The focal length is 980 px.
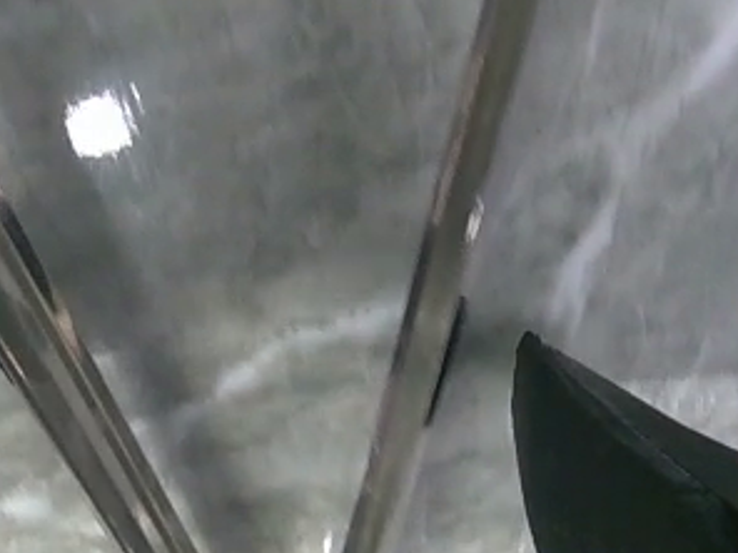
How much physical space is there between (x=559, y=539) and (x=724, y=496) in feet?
0.130

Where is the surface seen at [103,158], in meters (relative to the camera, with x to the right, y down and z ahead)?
(-0.037, -0.016, 0.133)

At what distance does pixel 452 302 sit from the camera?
14.8 cm

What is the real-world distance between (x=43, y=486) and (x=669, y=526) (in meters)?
0.110

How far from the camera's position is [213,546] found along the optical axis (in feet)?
0.569

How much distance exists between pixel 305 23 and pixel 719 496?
0.073 meters

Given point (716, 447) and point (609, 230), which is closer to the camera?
point (716, 447)

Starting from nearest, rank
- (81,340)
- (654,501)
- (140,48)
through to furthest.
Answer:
(654,501) < (140,48) < (81,340)

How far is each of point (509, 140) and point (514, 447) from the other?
2.15 inches

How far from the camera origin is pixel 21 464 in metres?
0.162

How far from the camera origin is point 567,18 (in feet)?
0.413

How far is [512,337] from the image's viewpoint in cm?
15.2

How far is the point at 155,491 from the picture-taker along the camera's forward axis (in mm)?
166

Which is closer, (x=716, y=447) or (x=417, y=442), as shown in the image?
(x=716, y=447)

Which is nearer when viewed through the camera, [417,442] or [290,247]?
[290,247]

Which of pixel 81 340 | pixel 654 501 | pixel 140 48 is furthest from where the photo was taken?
pixel 81 340

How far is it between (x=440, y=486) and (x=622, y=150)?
0.065 m

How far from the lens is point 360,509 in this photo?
6.69 inches

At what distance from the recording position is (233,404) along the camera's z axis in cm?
15.7

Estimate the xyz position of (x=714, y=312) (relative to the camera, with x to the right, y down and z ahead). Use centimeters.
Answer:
(5.1, 0.5, 15.1)

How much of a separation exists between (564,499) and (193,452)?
64mm

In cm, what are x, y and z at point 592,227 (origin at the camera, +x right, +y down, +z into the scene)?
(3.1, -0.7, 14.2)

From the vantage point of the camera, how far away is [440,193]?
0.138 meters
